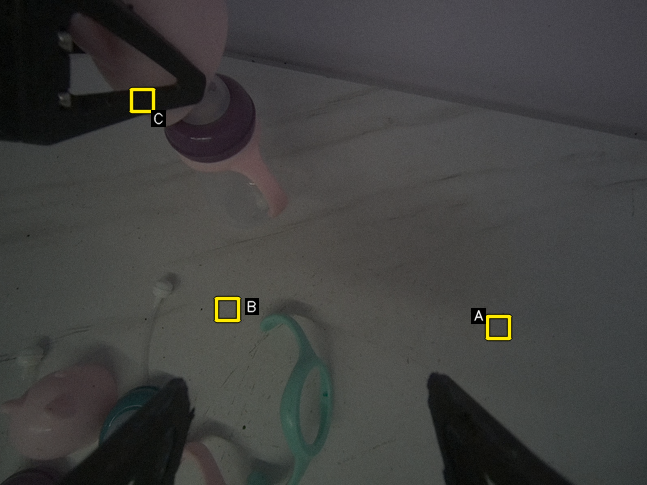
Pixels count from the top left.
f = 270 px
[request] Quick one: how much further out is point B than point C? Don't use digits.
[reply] fifteen centimetres
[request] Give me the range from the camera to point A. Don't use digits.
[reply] twenty-nine centimetres
